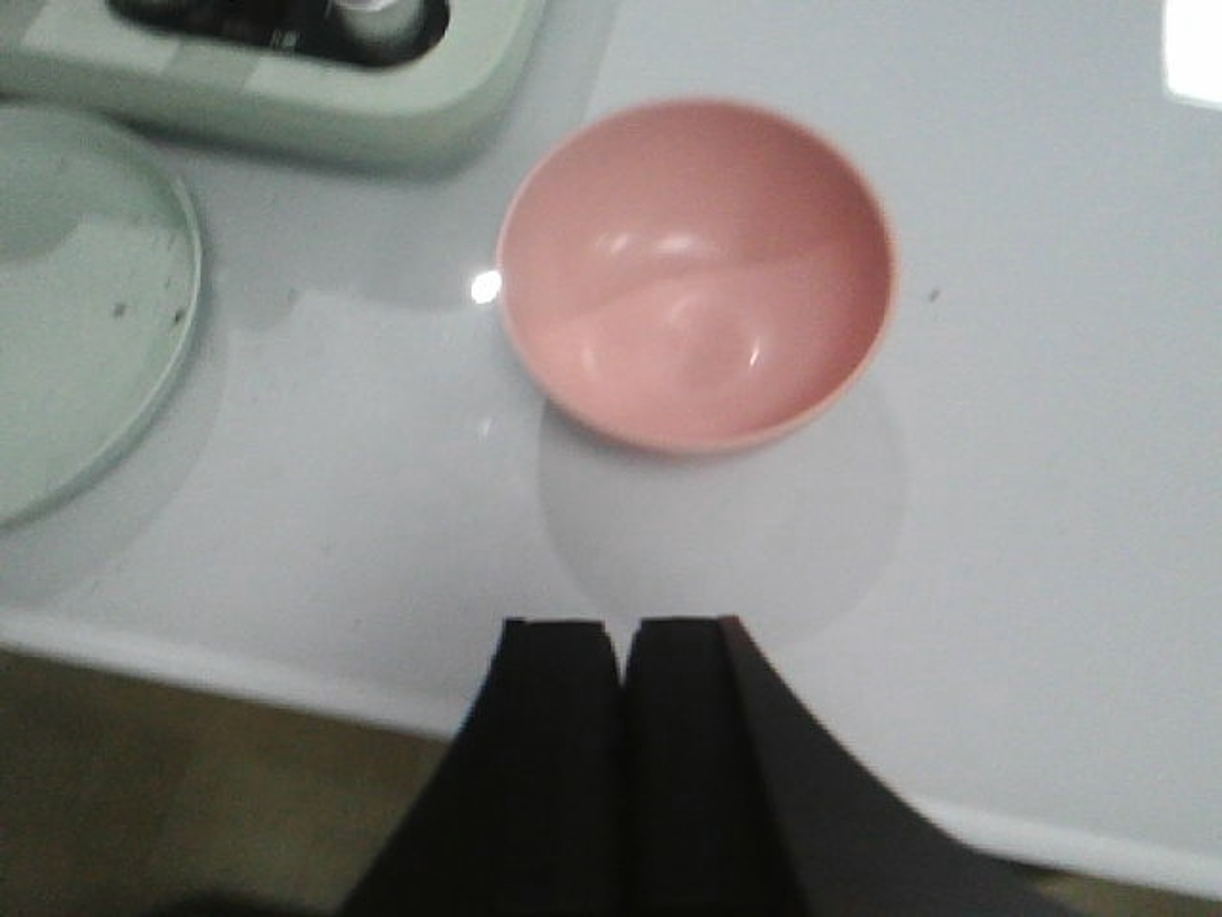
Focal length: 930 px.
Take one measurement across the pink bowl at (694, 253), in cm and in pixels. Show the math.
Actual size: about 13.2 cm
Opposite edges: (503, 277), (890, 277)
Apparent size = 890 - 503 = 387 px
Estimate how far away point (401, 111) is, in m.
0.350
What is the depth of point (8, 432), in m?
0.354
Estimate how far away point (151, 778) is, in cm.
107.7
